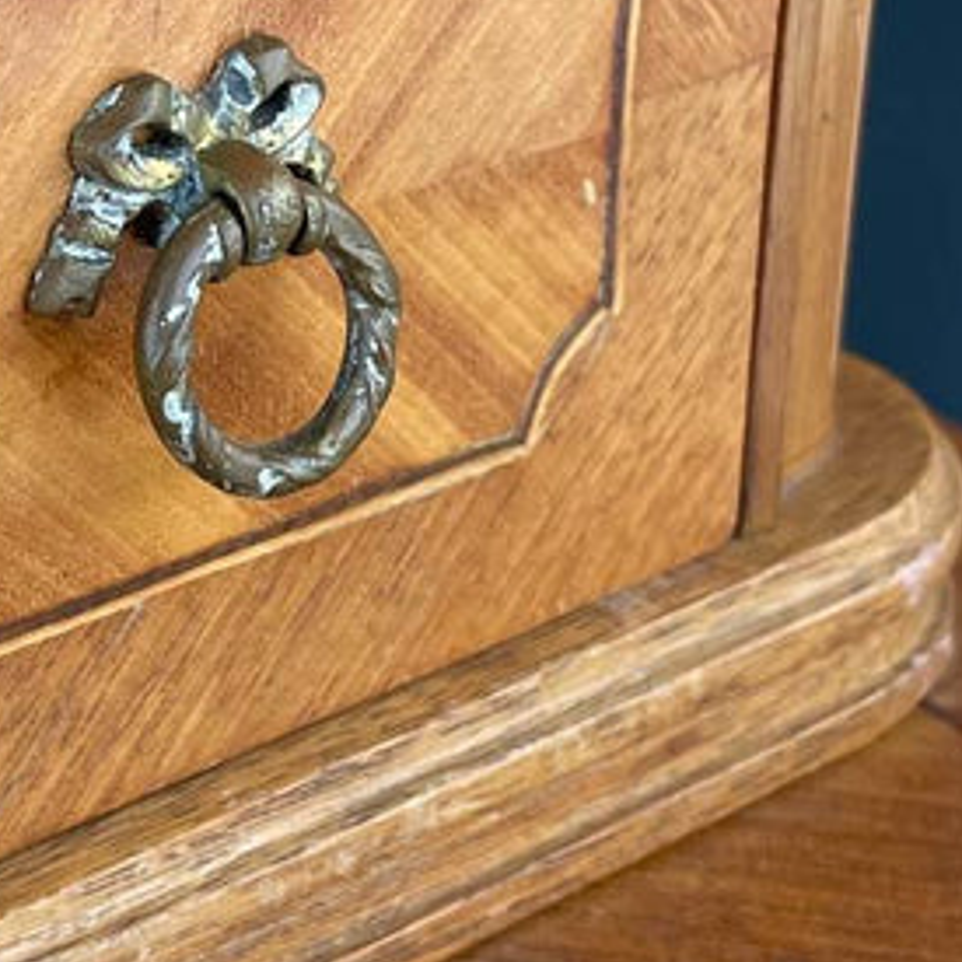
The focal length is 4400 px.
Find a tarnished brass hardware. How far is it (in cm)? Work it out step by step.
Position in the image: (215, 229)
Edge pixels: (159, 75), (302, 487)
Size in pixels = sqrt((302 - 159)^2 + (487 - 75)^2) = 436 px
Real size ≈ 4.2 cm
Distance from the camera = focal length * real size / size in pixels = 4400 * 4.2 / 436 = 42.4 cm
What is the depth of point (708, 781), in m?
0.499
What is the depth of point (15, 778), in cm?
44.1
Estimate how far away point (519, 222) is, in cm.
46.1
